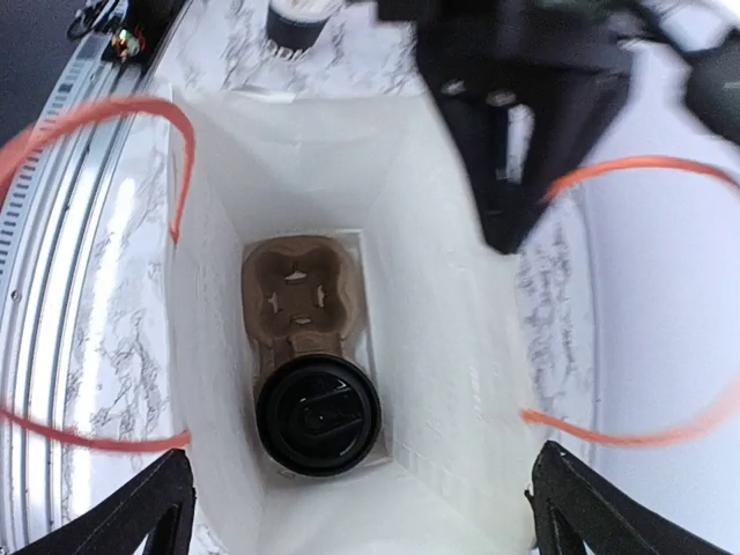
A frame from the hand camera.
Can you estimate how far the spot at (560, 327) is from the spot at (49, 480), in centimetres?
I get 67.5 cm.
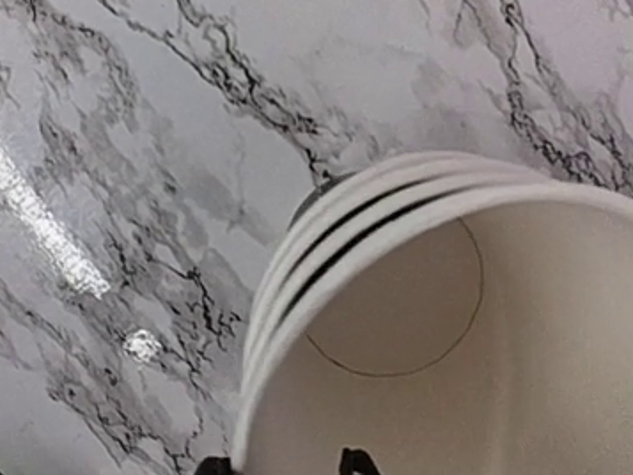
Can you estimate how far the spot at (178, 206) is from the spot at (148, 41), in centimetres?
I get 6.7 cm.
